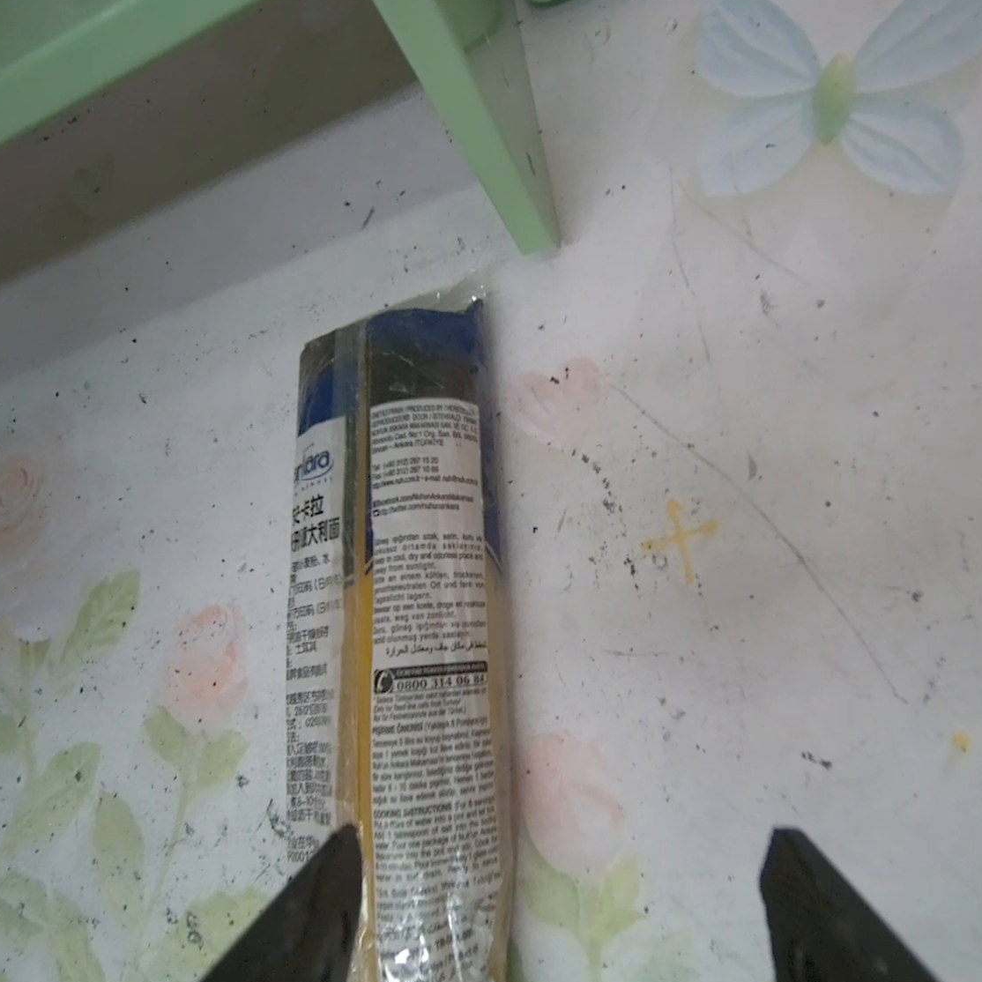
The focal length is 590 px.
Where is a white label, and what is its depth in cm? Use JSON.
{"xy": [431, 712], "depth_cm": 17.8}
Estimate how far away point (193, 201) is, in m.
0.287
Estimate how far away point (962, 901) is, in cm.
16.0
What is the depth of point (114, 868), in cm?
23.7
